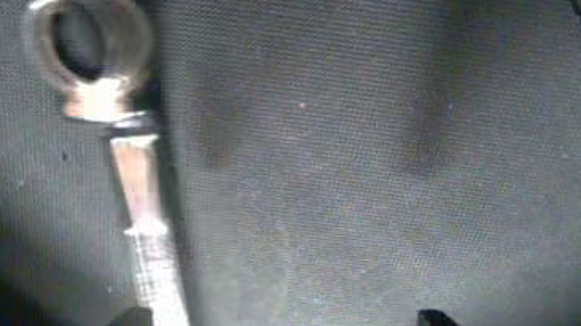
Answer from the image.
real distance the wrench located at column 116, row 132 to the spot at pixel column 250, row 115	3 cm
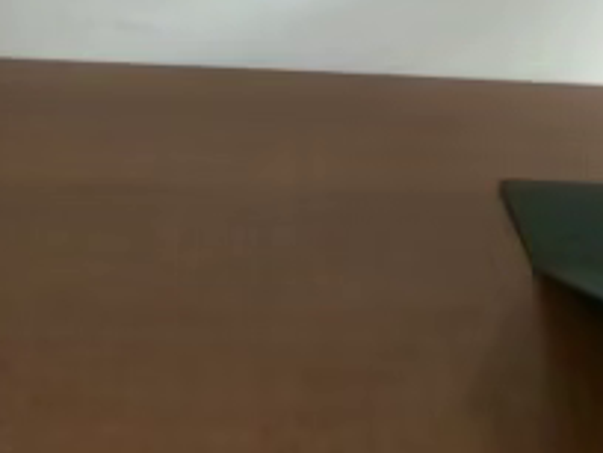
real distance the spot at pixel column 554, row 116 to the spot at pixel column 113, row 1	29 cm
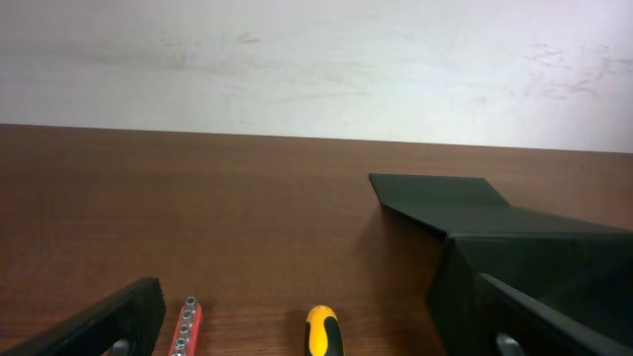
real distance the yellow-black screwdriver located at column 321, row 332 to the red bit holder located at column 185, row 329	11 cm
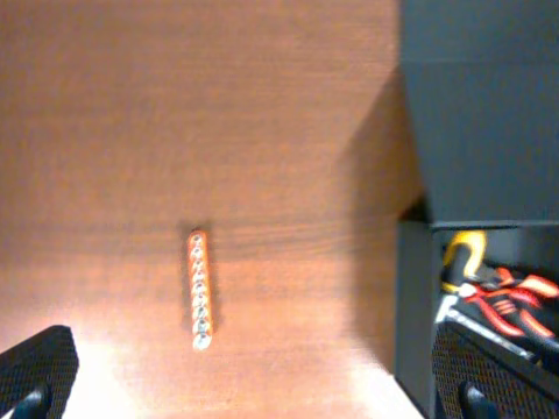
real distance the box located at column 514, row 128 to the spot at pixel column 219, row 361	39 cm
